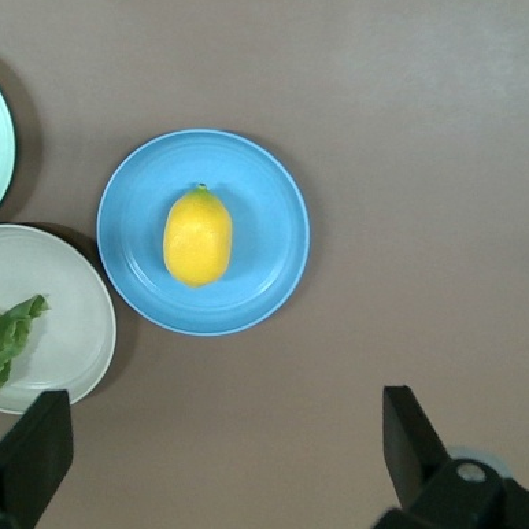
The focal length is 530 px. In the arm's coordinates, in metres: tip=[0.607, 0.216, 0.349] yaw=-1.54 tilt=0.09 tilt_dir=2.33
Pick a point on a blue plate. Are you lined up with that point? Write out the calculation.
Blue plate: pixel (255, 187)
Going straight down, the gripper lands at: (273, 201)
Gap right in the image ≈ -0.017 m
Gap up in the image ≈ 0.014 m
Image right, in the arm's axes = (cos(yaw), sin(yaw)) = (cos(-1.54), sin(-1.54)) = (0.031, -1.000)
Image up, in the arm's axes = (-sin(yaw), cos(yaw)) = (1.000, 0.031)
Move = gap right × image right + gap up × image up = -0.017 × (0.031, -1.000) + 0.014 × (1.000, 0.031) = (0.013, 0.017) m
Goal = tip + move = (0.607, 0.216) + (0.013, 0.017) = (0.620, 0.233) m
Distance to move = √(0.013² + 0.017²) = 0.021 m
Lined up (within 0.02 m)? 0.021 ≥ 0.02, so no
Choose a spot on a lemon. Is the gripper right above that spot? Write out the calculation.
Lemon: pixel (198, 237)
Going straight down, the gripper lands at: (273, 201)
Gap right in the image ≈ -0.064 m
Gap up in the image ≈ -0.022 m
Image right, in the arm's axes = (cos(yaw), sin(yaw)) = (cos(-1.54), sin(-1.54)) = (0.031, -1.000)
Image up, in the arm's axes = (-sin(yaw), cos(yaw)) = (1.000, 0.031)
Move = gap right × image right + gap up × image up = -0.064 × (0.031, -1.000) + (-0.022) × (1.000, 0.031) = (-0.024, 0.063) m
Goal = tip + move = (0.607, 0.216) + (-0.024, 0.063) = (0.583, 0.279) m
Distance to move = √((-0.024)² + 0.063²) = 0.067 m
Lined up (within 0.02 m)? 0.067 ≥ 0.02, so no
